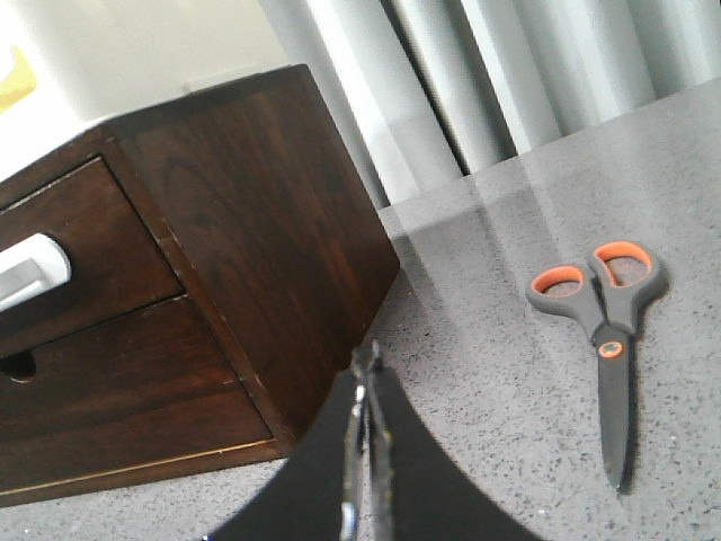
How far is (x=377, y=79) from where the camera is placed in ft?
2.27

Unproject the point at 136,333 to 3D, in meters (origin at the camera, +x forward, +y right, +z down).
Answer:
(0.316, -0.130, 0.042)

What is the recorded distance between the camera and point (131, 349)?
32.4 centimetres

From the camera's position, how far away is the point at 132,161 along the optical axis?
0.27m

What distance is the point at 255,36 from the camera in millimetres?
430

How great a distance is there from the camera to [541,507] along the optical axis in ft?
0.71

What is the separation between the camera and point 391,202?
785 millimetres

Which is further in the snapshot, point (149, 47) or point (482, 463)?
point (149, 47)

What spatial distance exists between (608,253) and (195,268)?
0.26m

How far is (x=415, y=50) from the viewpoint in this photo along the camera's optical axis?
0.69 m

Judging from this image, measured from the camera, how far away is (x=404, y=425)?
0.09 metres

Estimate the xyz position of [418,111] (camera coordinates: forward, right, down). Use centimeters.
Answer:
(71.4, 6.9, -19.1)

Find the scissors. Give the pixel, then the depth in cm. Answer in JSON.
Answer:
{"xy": [603, 326], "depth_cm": 29.2}

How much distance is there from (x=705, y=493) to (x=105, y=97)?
315 mm

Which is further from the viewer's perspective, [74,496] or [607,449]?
[74,496]

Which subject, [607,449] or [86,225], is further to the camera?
[86,225]

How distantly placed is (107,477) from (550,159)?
539mm

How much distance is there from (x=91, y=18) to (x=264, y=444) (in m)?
0.25
